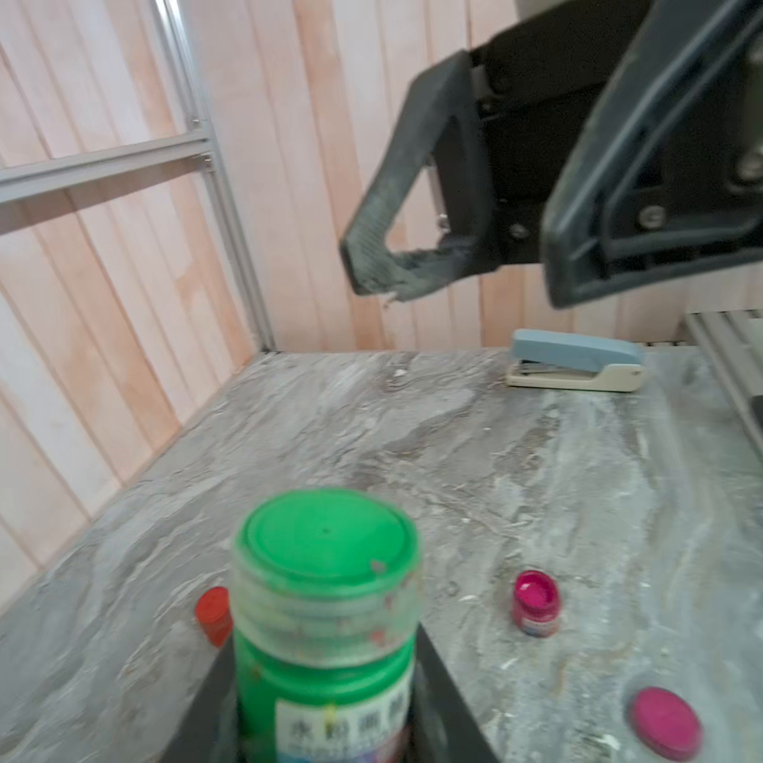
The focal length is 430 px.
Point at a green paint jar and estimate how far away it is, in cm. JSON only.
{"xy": [329, 581], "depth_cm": 6.0}
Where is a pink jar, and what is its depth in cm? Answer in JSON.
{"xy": [536, 594], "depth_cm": 31.7}
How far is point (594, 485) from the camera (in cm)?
41.0
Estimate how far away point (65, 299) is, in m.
0.536
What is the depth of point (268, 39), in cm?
61.8
